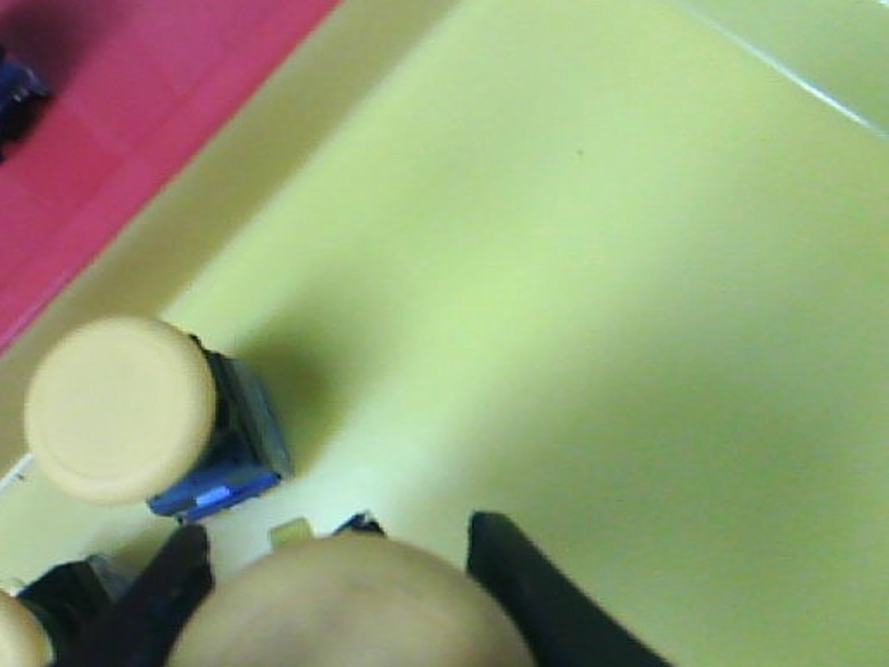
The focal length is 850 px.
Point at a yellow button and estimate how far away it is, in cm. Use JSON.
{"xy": [121, 397], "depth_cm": 16.6}
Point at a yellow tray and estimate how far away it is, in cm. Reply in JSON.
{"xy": [541, 254], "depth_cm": 23.3}
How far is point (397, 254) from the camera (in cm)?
24.1
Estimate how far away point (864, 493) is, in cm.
20.4
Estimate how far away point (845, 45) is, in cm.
21.9
